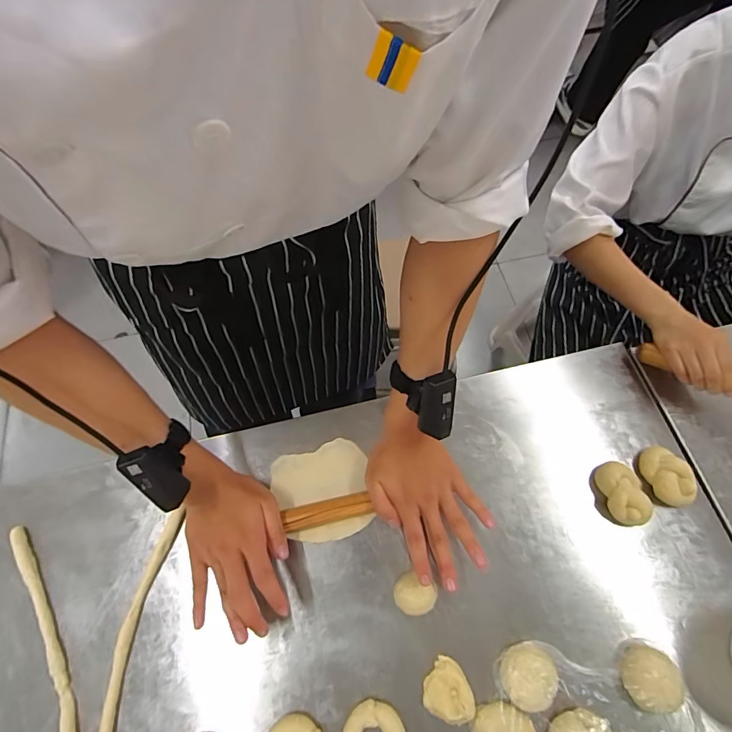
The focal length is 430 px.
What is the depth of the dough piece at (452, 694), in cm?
44.6
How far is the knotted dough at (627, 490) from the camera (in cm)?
51.4
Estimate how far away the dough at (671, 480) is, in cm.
52.2
